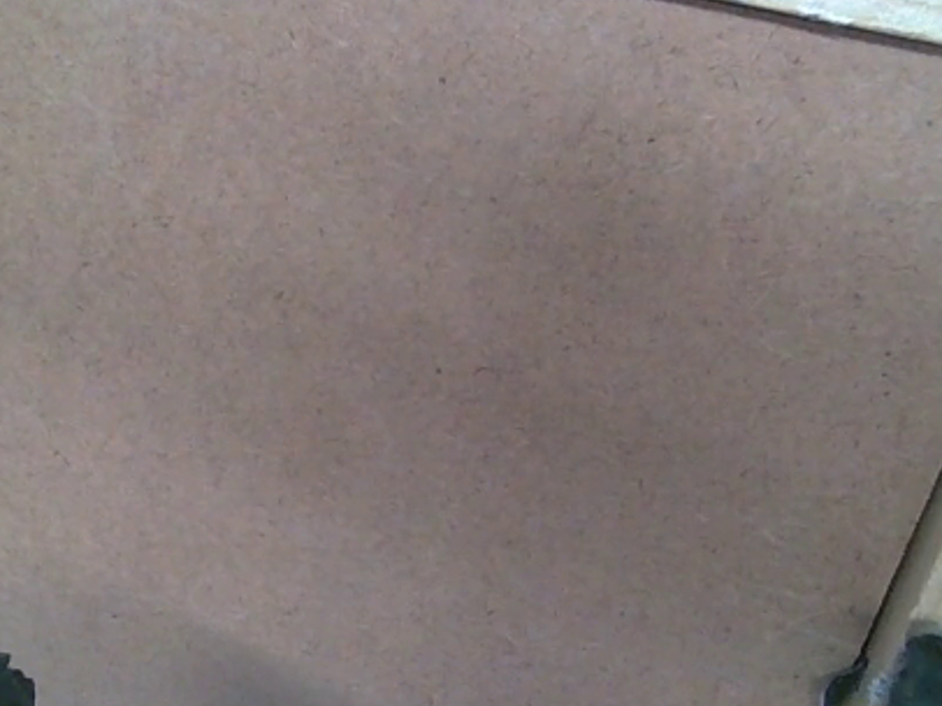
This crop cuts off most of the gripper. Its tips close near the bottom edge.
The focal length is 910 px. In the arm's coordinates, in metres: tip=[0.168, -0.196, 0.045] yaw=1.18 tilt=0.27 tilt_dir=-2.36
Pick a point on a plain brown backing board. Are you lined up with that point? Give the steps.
Plain brown backing board: pixel (416, 375)
Spot straight below the gripper: (500, 576)
Offset right in the picture ≈ -0.010 m
Offset up in the picture ≈ 0.027 m
Picture right, in the arm's axes = (cos(yaw), sin(yaw)) = (cos(1.18), sin(1.18)) = (0.381, 0.925)
Picture up, in the arm's axes = (-sin(yaw), cos(yaw)) = (-0.925, 0.381)
Move = offset right × picture right + offset up × picture up = -0.010 × (0.381, 0.925) + 0.027 × (-0.925, 0.381) = (-0.029, 0.001) m
New position = tip + move = (0.168, -0.196) + (-0.029, 0.001) = (0.139, -0.195) m
Length of the move = √((-0.029)² + 0.001²) = 0.029 m
Lined up (within 0.02 m)? 0.029 ≥ 0.02, so no
